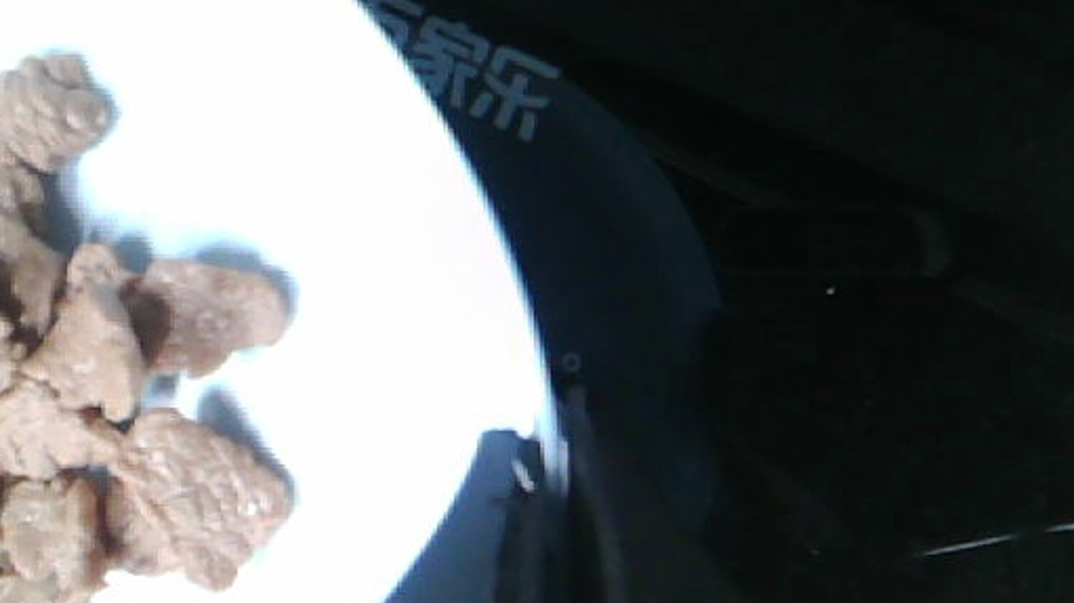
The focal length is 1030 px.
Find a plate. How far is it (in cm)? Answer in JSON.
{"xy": [291, 120], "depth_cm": 13.5}
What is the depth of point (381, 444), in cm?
13.5
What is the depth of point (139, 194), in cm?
15.0
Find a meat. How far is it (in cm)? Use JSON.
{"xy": [38, 372], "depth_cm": 14.8}
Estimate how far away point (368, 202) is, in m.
0.133
